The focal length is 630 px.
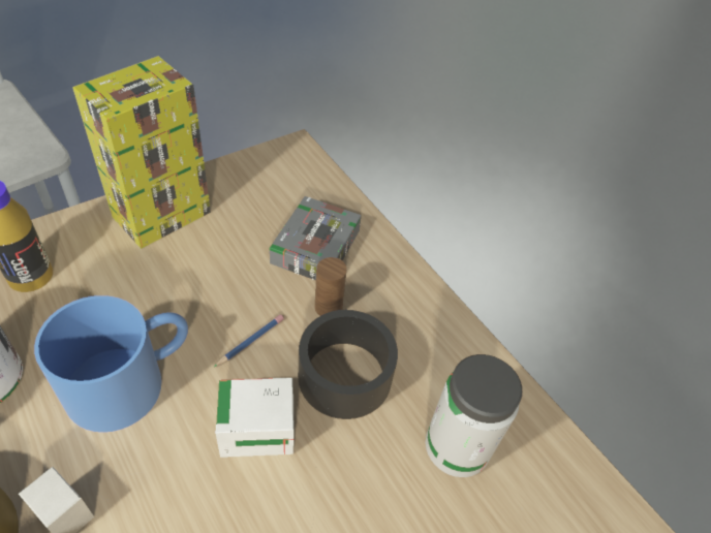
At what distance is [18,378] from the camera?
1.900 feet

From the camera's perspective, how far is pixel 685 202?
7.406 feet

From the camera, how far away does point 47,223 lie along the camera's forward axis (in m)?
0.717

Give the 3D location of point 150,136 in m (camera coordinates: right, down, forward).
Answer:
(-0.203, -0.128, 0.616)

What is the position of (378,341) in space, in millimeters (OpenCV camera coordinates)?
(22, 73, 613)

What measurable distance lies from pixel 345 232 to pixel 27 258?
12.97 inches

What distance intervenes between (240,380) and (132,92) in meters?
0.293

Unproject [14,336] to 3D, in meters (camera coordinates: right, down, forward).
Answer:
(-0.339, 0.069, 0.619)

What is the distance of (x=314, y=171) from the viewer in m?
0.812

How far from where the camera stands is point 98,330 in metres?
0.585

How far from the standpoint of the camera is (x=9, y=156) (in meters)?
1.464

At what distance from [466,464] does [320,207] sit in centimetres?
33.7

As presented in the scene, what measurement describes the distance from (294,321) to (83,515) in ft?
0.860

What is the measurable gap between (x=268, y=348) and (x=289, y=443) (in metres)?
0.117

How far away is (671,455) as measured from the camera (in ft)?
5.296

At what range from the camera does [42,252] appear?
0.643 metres

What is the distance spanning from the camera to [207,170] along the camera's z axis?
79.7cm
